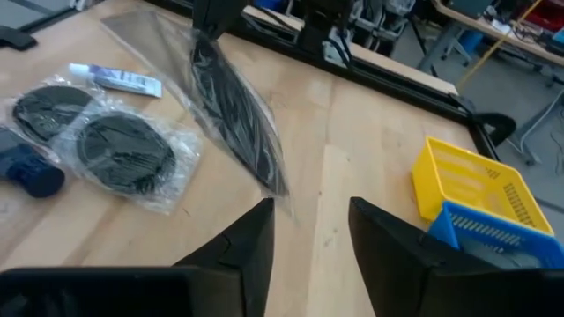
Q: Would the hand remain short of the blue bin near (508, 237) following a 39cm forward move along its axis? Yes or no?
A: no
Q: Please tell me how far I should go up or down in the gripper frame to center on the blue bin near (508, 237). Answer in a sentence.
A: The gripper's vertical error to the blue bin near (508, 237), expressed in its own frame, is 14.6cm down.
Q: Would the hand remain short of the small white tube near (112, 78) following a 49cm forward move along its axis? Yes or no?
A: no
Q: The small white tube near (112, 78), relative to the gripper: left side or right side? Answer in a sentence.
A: In this image, the small white tube near (112, 78) sits on the gripper's left.
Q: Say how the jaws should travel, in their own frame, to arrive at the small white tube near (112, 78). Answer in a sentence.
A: Using the gripper's own axes, the move from the fingertips to the small white tube near (112, 78) is 21.7cm to the left, 2.8cm up and 25.5cm forward.
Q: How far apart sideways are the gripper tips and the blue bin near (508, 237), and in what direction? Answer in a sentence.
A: To be in line with the blue bin near (508, 237), the fingertips should slide 25.4cm to the right.
